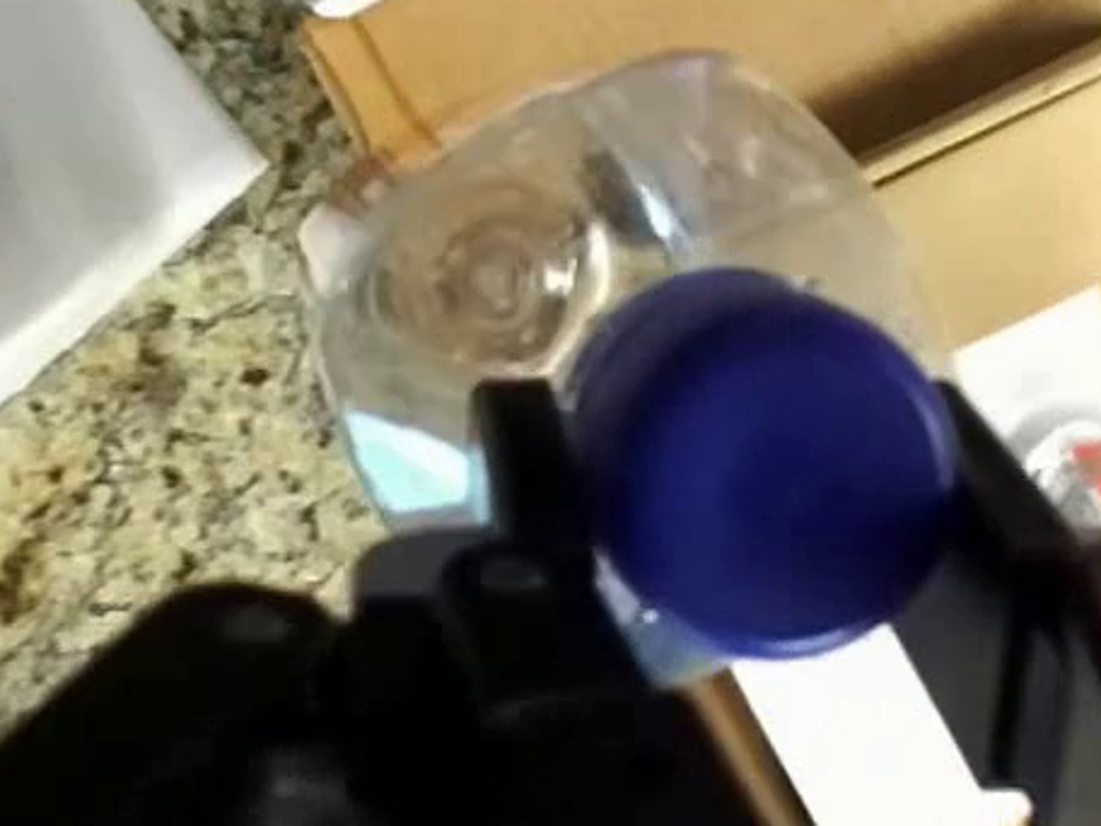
With pixel x increasing to the right, is the image centre's x minus the blue cap at <761, 421>'s x-coordinate positive or negative?
=> Negative.
Suppose someone pokes the blue cap at <761, 421> so it slides left in the picture; does it go away from the centre or toward the centre of the frame?
=> Toward the centre.
